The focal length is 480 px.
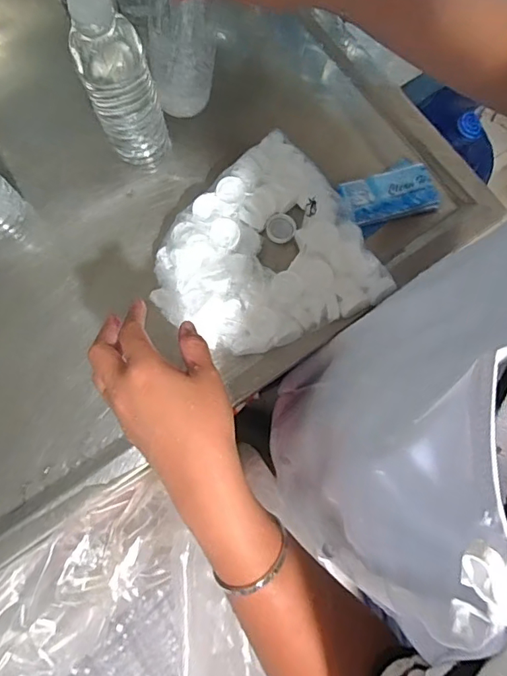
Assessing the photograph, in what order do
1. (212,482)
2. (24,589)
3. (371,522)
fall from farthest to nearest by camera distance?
(24,589) → (212,482) → (371,522)

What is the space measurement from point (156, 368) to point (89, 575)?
260mm

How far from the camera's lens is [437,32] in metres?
0.35

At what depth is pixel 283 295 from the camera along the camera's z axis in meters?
0.47

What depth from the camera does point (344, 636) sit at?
320 millimetres

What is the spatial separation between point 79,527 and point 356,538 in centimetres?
29.0

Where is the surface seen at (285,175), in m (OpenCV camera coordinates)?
(0.033, -0.173, 0.492)

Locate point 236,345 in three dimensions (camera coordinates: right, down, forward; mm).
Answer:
(-18, 4, 468)

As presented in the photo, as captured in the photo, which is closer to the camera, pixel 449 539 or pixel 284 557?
pixel 449 539

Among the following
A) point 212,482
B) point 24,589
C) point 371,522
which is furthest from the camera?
point 24,589

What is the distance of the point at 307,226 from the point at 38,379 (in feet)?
1.05

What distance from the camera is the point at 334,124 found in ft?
1.79

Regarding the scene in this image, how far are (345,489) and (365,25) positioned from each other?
0.34 meters

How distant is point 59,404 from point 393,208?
0.41 meters

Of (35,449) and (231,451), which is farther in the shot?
(35,449)

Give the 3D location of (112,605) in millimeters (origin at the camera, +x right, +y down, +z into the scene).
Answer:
(-129, 237, 465)

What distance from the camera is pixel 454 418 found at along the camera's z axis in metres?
0.21

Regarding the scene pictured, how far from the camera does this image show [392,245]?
0.52 metres

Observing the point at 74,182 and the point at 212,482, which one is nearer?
the point at 212,482

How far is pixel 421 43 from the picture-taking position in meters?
0.36

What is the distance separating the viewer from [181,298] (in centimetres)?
45.9

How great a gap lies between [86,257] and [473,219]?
0.42m

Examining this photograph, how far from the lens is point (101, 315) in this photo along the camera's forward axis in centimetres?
50.4
